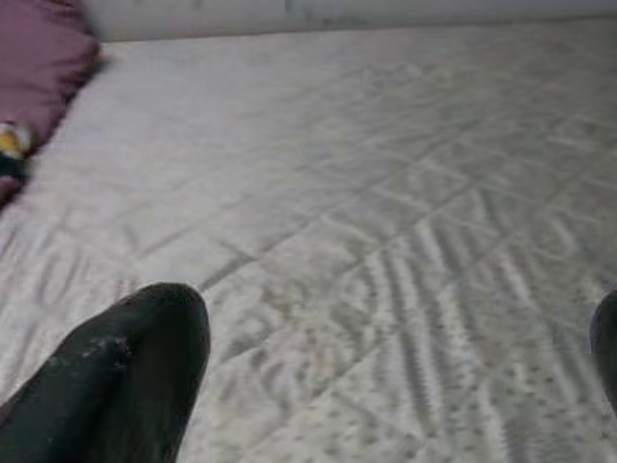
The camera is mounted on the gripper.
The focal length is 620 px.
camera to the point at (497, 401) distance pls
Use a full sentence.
The depth of the point at (497, 401) is 0.479 m.

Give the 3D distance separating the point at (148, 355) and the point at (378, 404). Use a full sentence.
The point at (148, 355) and the point at (378, 404) sit about 0.435 m from each other.

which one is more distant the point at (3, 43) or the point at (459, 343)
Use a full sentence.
Between the point at (459, 343) and the point at (3, 43), the one that lies farther from the camera is the point at (3, 43).

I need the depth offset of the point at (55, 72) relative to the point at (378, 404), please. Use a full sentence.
The camera's distance to the point at (55, 72) is greater than its distance to the point at (378, 404) by 0.564 m.

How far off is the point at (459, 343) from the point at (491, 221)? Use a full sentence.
The 3D distance between the point at (491, 221) and the point at (459, 343) comes to 0.208 m.

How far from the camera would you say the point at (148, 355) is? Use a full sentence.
The camera sees the point at (148, 355) at a depth of 0.078 m.

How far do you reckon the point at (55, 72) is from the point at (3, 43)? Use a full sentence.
Measured point to point, the point at (55, 72) and the point at (3, 43) are 0.128 m apart.

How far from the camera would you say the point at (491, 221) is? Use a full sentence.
In camera coordinates, the point at (491, 221) has a depth of 0.695 m.

